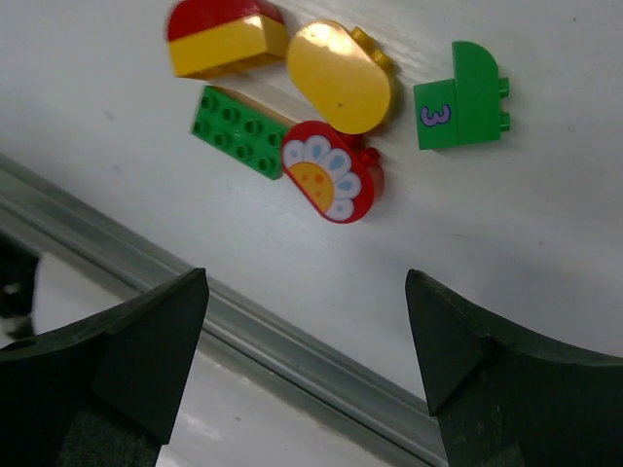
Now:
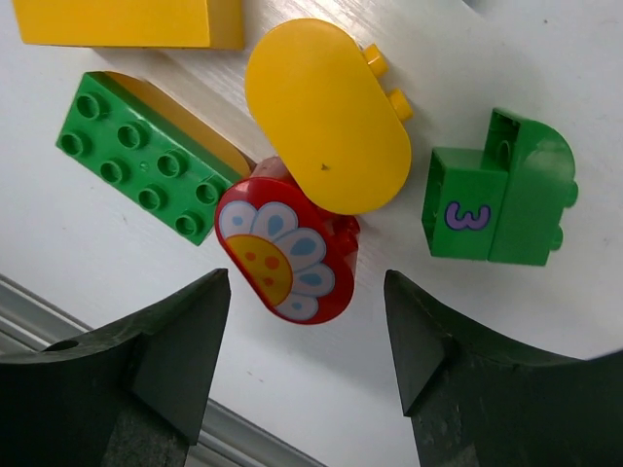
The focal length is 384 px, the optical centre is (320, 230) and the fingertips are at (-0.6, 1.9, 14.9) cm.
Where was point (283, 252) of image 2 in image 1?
[325, 169]
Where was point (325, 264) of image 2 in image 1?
[352, 172]
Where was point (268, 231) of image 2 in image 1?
[313, 156]
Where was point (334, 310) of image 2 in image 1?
[364, 207]
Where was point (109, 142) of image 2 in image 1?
[218, 122]
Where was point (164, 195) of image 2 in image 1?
[250, 147]
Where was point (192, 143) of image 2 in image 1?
[264, 114]
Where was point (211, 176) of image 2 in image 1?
[276, 129]
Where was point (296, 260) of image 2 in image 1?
[333, 174]
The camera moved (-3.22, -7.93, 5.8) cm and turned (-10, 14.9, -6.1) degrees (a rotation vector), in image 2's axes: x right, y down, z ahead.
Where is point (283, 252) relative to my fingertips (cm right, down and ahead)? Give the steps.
Same point in image 1: (325, 169)
Lens distortion: small
With the camera's turn undone = (325, 169) rotated by (10, -14.9, 6.1) degrees = (232, 90)
Parallax in y = 90 - 252 = -162 px
Pixels from centre = 90 - 230 = -140 px
Depth = (focal length * move down - pixels from centre * move ahead) / parallax = (384 * (-7.93) - (-140) * 5.8) / (-162) = (-3045.12 - (-812)) / (-162) = -2233.12 / (-162) = 13.8 cm
Right of the camera = (x - centre x) * depth / focal length = (283 - 320) * 13.8 / 384 = -1.3 cm
Down from the camera = (y - centre y) * depth / focal length = (252 - 230) * 13.8 / 384 = 0.8 cm
Offset = (right, down, depth) - fingertips = (-1.3, 0.8, 13.8) - (-0.6, 1.9, 14.9) = (-0.7, -1.1, -1.1) cm
Between the fingers? maybe
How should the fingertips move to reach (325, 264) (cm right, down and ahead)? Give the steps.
Same point in image 1: (352, 172)
Lens distortion: small
With the camera's turn undone = (352, 172) rotated by (10, -14.9, 6.1) degrees = (261, 98)
Parallax in y = 98 - 264 = -166 px
Pixels from centre = 98 - 230 = -132 px
Depth = (focal length * move down - pixels from centre * move ahead) / parallax = (384 * (-7.93) - (-132) * 5.8) / (-166) = (-3045.12 - (-765.6)) / (-166) = -2279.52 / (-166) = 13.7 cm
Right of the camera = (x - centre x) * depth / focal length = (325 - 320) * 13.7 / 384 = 0.2 cm
Down from the camera = (y - centre y) * depth / focal length = (264 - 230) * 13.7 / 384 = 1.2 cm
Offset = (right, down, depth) - fingertips = (0.2, 1.2, 13.7) - (-0.6, 1.9, 14.9) = (0.8, -0.7, -1.2) cm
Between the fingers? maybe
